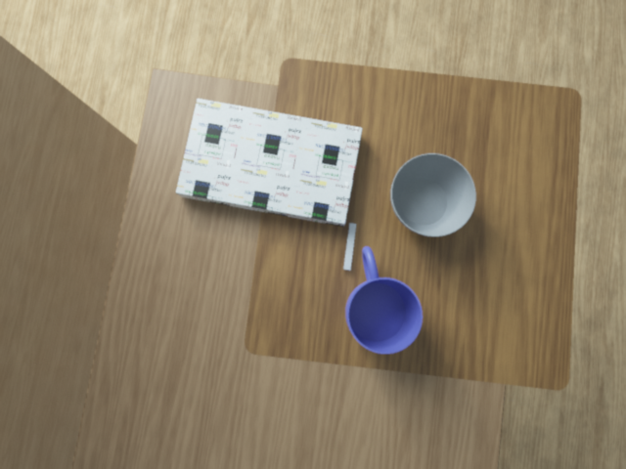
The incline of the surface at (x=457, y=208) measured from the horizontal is 62°.
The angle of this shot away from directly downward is 7°.
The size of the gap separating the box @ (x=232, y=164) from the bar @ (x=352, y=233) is 7 mm.
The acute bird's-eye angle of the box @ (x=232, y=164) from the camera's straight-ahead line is 79°.
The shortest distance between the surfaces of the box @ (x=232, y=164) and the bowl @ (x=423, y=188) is 50 mm.
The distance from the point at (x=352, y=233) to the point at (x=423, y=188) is 111 mm.
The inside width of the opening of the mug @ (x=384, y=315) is 81 mm.
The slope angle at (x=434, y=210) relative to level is 0°.
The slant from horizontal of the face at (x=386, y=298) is 0°.
